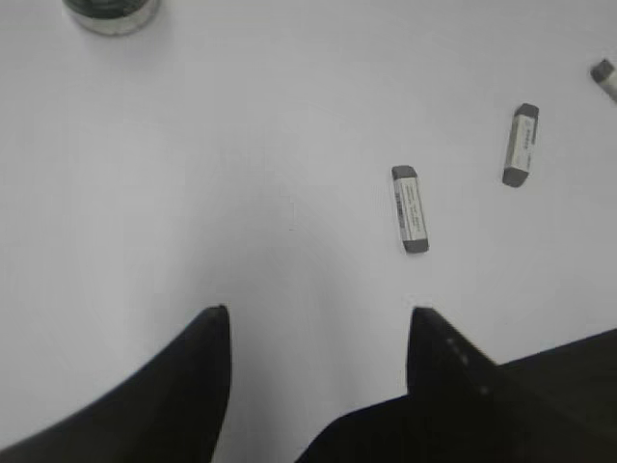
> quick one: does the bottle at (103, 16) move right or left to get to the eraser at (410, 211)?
Right.
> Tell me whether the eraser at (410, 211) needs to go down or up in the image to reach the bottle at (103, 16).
Up.
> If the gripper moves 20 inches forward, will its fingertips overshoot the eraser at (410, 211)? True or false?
True.
